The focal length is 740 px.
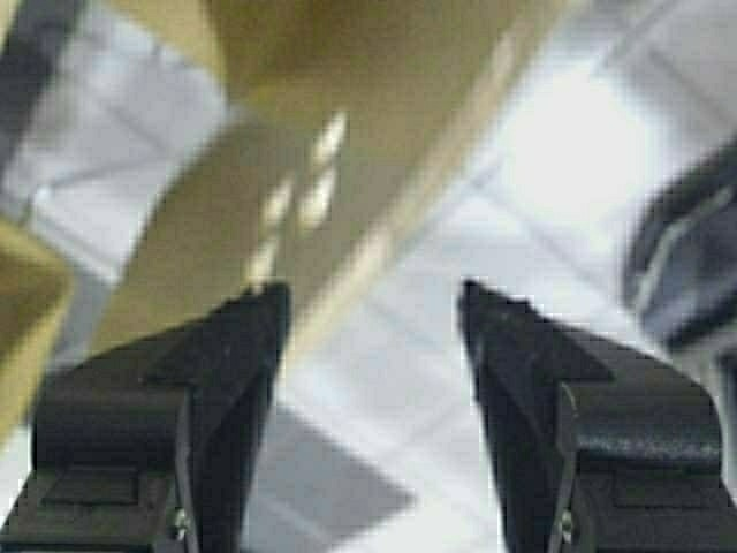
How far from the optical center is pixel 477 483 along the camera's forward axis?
4.393ft

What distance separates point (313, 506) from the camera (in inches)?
58.45

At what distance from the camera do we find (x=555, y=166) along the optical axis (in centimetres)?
93.1

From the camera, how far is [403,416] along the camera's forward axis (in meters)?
1.272

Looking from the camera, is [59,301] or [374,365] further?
[374,365]

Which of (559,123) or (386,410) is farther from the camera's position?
(386,410)

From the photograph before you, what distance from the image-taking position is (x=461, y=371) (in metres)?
1.183

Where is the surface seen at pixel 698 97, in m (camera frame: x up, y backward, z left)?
(0.183, -0.843, -0.343)

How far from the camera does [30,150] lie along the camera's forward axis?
1088 millimetres

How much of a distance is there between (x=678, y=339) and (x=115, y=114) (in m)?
0.853

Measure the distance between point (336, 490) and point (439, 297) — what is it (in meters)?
0.550

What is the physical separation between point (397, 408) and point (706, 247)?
573 millimetres

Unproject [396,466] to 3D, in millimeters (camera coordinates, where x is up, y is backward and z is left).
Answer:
(-385, -1358, 3)

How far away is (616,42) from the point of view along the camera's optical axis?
0.824 metres

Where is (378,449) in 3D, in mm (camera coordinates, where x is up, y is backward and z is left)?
(-350, -1339, 37)

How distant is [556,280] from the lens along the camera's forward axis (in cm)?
103.8

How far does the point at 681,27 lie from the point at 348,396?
0.785 m

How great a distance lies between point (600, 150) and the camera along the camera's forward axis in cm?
90.7

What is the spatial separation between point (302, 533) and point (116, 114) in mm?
963

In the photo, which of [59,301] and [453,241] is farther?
[453,241]

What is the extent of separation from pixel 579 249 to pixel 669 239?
0.116 metres

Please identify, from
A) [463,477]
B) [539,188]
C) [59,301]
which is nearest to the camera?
[59,301]

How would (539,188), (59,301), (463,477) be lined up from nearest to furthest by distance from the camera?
(59,301), (539,188), (463,477)
